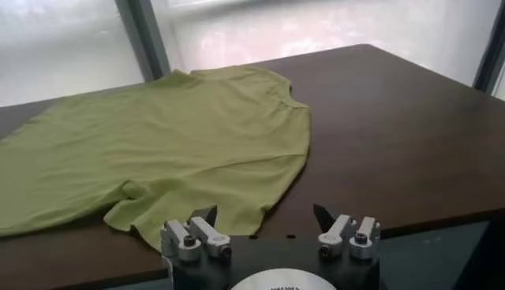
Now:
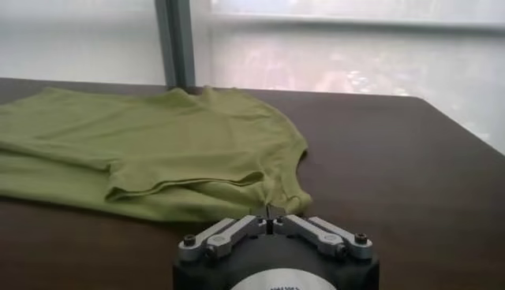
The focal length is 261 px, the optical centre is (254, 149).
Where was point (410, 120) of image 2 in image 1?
[363, 64]
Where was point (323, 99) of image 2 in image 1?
[290, 62]
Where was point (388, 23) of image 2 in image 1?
out of view
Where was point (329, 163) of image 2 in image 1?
[309, 106]
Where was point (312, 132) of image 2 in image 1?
[289, 88]
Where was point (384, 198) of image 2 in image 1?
[354, 118]
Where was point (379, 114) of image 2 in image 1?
[338, 64]
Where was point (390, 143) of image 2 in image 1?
[351, 83]
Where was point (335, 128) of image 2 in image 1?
[306, 82]
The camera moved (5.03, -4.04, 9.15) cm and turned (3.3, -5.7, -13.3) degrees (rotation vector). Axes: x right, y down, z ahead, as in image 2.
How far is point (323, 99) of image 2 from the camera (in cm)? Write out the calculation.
Same point in image 1: (290, 62)
Lens distortion: small
Corrected for the turn = (290, 62) rotated by (-3.3, 5.7, 13.3) degrees = (333, 90)
Disparity in x = 333 - 323 = 10 px
Pixels from centre = 333 - 254 = 79 px
Depth = (focal length × move right - pixels from centre × move ahead) / disparity = (261 × 5.03 - 79 × 9.15) / 10 = (1312.83 - 722.85) / 10 = 589.98 / 10 = 59.0 cm
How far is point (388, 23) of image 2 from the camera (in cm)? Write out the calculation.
Same point in image 1: out of view, so can't triangulate
Depth ≈ 74.1 cm
